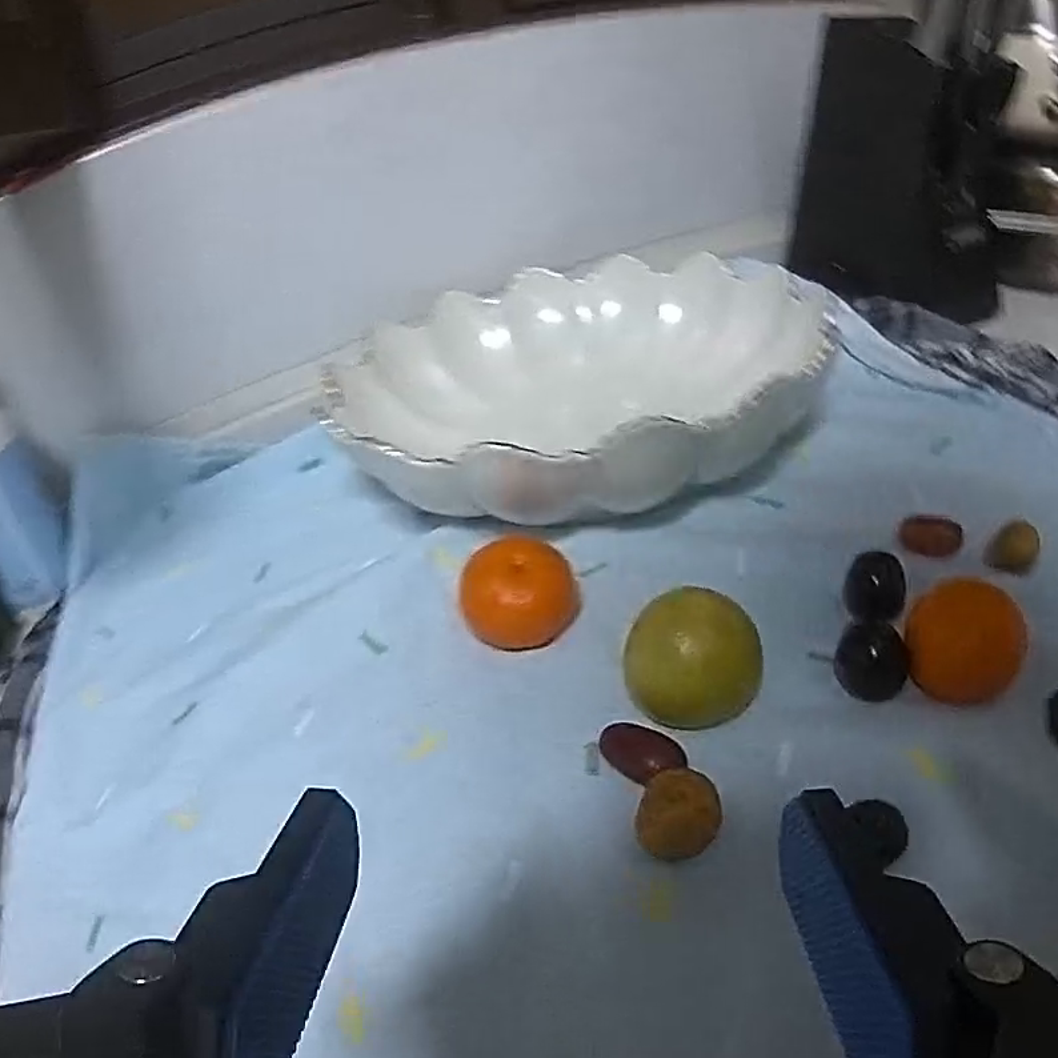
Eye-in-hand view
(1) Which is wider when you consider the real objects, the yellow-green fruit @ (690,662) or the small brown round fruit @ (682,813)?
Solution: The yellow-green fruit.
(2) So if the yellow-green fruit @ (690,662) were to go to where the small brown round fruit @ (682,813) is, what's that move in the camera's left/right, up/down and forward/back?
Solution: Left 6 mm / down 42 mm / back 30 mm.
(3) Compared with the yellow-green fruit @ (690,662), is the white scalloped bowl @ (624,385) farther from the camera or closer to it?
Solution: Farther.
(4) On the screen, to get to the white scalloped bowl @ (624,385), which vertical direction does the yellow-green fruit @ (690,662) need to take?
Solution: Up.
